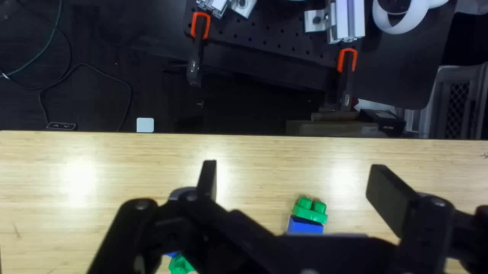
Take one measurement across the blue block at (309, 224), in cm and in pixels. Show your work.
Physical size ≈ 6.7 cm
Edges: (288, 223), (323, 226)
Size in the image = sqrt((323 - 288)^2 + (226 - 223)^2) = 35 px
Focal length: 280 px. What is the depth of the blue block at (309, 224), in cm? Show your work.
Depth = focal length * physical size / size in the image = 280 * 6.7 / 35 = 53.6 cm
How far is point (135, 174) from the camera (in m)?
0.558
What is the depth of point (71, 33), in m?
1.359
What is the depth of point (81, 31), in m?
1.360
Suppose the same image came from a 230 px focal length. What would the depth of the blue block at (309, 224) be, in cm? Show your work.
Depth = focal length * physical size / size in the image = 230 * 6.7 / 35 = 44.0 cm
